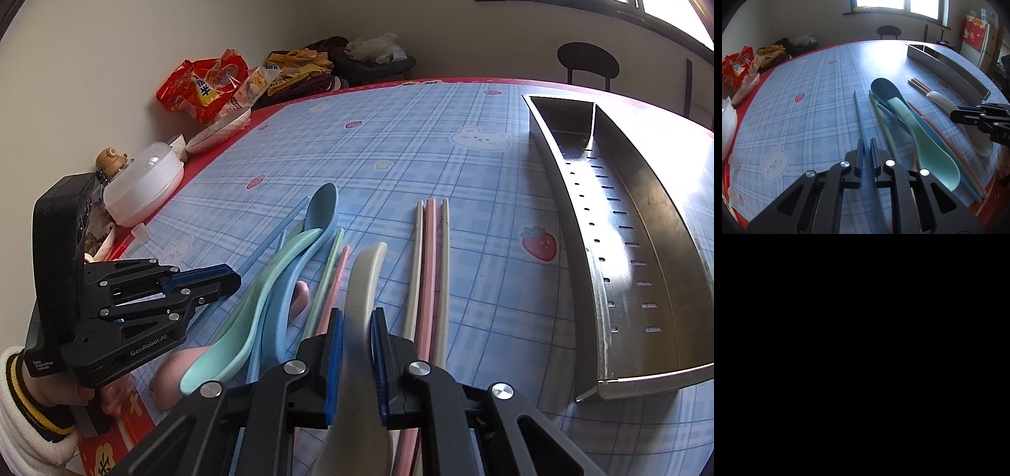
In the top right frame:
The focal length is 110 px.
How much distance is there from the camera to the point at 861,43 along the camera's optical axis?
0.42 m

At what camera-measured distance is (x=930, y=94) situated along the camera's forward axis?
0.15 m

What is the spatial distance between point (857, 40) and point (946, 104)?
1.20 m

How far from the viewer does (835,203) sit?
43 mm

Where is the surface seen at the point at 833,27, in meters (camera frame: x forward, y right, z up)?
(0.827, -0.336, 0.893)

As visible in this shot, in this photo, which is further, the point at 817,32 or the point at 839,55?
the point at 817,32

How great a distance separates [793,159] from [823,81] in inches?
6.84

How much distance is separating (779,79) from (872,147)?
1.247ft

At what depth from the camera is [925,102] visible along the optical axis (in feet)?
0.57

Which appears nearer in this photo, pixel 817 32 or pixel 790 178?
pixel 790 178

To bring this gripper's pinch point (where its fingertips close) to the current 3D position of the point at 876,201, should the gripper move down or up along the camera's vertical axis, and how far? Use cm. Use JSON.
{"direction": "down", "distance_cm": 5.3}

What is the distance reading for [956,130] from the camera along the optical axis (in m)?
0.13

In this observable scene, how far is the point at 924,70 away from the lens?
0.25m

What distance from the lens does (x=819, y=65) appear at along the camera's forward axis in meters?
0.29

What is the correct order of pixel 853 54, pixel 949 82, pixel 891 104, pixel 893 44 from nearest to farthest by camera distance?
pixel 891 104 < pixel 949 82 < pixel 853 54 < pixel 893 44

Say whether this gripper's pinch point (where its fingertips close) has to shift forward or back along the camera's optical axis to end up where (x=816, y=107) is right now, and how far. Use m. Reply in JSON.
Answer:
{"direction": "forward", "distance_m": 0.046}

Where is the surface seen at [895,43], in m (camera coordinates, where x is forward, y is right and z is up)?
(0.424, 0.138, 0.338)

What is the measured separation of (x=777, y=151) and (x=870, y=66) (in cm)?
26.6

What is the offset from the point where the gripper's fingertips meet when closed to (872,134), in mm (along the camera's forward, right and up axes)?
(10, 9, 10)

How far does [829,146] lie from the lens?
13.1cm

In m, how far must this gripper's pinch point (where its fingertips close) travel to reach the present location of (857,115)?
0.05

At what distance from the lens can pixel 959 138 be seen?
123 mm

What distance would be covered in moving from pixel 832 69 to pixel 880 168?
0.27 m

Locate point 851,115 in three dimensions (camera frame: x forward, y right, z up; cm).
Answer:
(16.2, -2.1, 0.0)

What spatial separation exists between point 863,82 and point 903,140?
139 mm

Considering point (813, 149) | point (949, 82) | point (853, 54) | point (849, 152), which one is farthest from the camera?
point (853, 54)

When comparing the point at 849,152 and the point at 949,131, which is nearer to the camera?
the point at 849,152
